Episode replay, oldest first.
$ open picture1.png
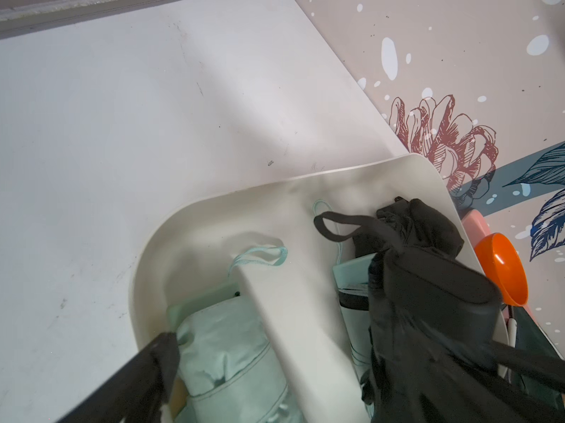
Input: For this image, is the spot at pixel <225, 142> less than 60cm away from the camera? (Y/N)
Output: Y
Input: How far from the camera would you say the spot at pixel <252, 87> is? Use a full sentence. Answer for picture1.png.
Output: The camera is separated from the spot at pixel <252, 87> by 30.0cm.
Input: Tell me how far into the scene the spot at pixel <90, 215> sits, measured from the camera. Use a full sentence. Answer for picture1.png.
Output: The distance from the camera to the spot at pixel <90, 215> comes out to 18.3cm.
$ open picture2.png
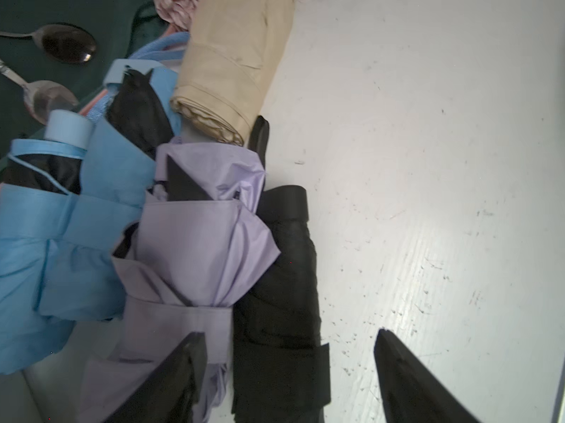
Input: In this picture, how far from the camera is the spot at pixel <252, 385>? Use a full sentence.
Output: The image puts the spot at pixel <252, 385> at a depth of 13.9cm.
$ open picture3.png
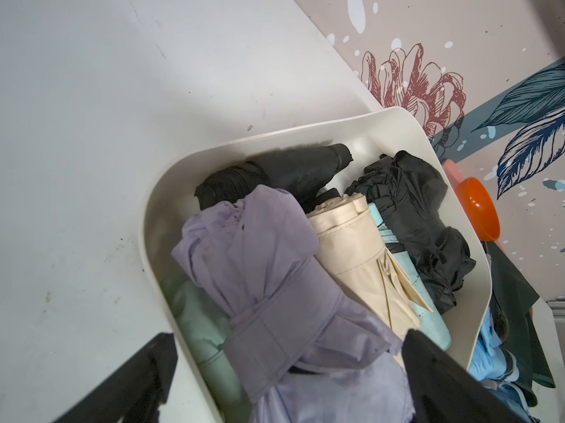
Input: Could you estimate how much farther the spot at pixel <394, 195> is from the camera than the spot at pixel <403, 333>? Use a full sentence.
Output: Along the optical axis, the spot at pixel <394, 195> lies beyond the spot at pixel <403, 333> by 11.2cm.
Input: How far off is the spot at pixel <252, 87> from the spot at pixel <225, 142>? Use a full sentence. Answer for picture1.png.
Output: The real-world distance between the spot at pixel <225, 142> and the spot at pixel <252, 87> is approximately 9.1cm.
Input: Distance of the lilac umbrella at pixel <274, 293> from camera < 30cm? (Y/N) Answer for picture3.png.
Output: Y
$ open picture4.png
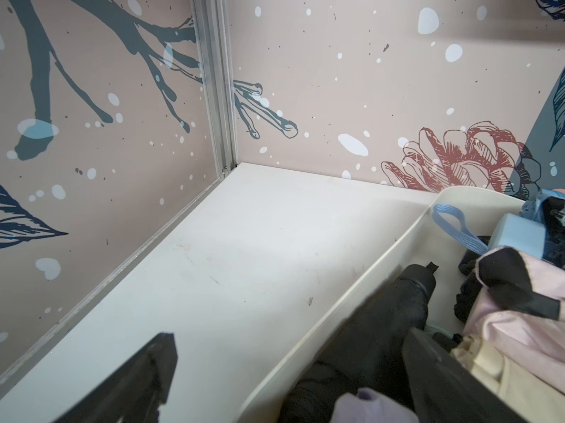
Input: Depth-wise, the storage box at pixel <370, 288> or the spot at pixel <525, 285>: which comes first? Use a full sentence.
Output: Between the storage box at pixel <370, 288> and the spot at pixel <525, 285>, the one that comes first in depth is the spot at pixel <525, 285>.
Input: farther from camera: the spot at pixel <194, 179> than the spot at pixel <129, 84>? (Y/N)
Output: Y
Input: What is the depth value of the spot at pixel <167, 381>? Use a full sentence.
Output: The distance from the camera to the spot at pixel <167, 381> is 9.3cm.
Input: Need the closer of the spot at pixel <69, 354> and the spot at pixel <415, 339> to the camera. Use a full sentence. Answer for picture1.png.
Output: Depth-wise, of the spot at pixel <69, 354> and the spot at pixel <415, 339>, the nearer is the spot at pixel <415, 339>.
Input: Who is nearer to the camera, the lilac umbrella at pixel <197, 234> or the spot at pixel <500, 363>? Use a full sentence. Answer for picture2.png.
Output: Looking at the lilac umbrella at pixel <197, 234> and the spot at pixel <500, 363>, what sits nearer the lens is the lilac umbrella at pixel <197, 234>.
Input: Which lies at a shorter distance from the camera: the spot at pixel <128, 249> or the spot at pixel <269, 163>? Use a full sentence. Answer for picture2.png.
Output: Of the spot at pixel <128, 249> and the spot at pixel <269, 163>, the lower depth value goes to the spot at pixel <128, 249>.
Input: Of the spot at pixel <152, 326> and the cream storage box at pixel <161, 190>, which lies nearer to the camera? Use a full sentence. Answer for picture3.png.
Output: Of the spot at pixel <152, 326> and the cream storage box at pixel <161, 190>, nearest the camera position is the cream storage box at pixel <161, 190>.
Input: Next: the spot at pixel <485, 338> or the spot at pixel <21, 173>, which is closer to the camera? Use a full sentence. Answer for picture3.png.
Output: Between the spot at pixel <485, 338> and the spot at pixel <21, 173>, the one more in the foreground is the spot at pixel <21, 173>.
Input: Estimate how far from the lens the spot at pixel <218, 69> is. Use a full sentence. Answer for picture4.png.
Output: Relative to the camera, the spot at pixel <218, 69> sits at a depth of 43.6cm.
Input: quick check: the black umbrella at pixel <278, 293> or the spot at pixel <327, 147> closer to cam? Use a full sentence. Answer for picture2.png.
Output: Of the two, the black umbrella at pixel <278, 293> and the spot at pixel <327, 147>, the one nearest the camera is the black umbrella at pixel <278, 293>.
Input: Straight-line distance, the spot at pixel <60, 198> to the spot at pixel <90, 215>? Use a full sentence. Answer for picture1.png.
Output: distance from the spot at pixel <60, 198> to the spot at pixel <90, 215> is roughly 2.2cm
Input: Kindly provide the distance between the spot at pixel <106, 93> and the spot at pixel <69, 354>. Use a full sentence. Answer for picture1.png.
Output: The distance separating the spot at pixel <106, 93> and the spot at pixel <69, 354> is roughly 19.2cm.
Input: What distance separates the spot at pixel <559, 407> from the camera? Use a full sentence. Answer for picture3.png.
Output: In camera coordinates, the spot at pixel <559, 407> has a depth of 49.1cm.
